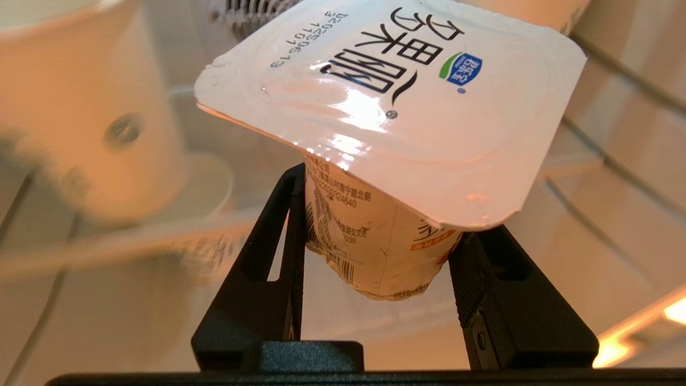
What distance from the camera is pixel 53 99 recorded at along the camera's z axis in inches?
5.07

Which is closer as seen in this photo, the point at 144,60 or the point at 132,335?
the point at 144,60

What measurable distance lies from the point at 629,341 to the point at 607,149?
0.105 meters

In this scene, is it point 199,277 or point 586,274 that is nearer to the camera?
point 586,274

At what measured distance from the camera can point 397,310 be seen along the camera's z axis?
29.0 centimetres

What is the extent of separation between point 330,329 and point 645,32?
26.3 cm

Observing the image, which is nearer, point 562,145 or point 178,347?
point 562,145

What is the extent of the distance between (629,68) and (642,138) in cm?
3.1

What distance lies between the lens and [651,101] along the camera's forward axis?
0.479 ft

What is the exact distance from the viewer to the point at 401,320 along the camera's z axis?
0.933 ft

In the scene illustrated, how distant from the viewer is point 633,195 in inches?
6.46

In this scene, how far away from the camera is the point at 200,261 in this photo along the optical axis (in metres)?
0.279

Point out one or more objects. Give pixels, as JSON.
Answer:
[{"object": "cup", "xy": [375, 160]}]

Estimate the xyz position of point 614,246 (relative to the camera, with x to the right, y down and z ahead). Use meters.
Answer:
(0.142, 0.027, 0.180)

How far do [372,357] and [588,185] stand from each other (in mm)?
189

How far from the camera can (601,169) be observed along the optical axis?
17.6 cm

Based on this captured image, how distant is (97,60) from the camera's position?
0.125 metres

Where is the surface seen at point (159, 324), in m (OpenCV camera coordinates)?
(-0.148, 0.105, 0.280)
